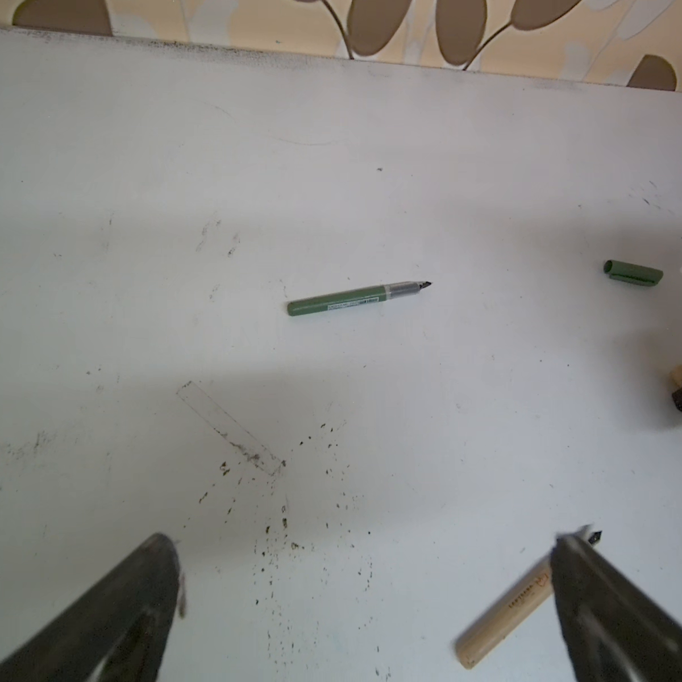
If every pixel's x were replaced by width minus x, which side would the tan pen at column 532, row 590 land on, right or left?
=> left
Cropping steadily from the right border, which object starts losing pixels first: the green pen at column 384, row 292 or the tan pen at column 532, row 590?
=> the tan pen
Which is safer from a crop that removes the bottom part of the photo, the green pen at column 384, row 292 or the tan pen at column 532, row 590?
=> the green pen
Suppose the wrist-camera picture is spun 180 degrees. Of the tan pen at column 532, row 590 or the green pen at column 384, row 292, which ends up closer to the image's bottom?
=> the green pen
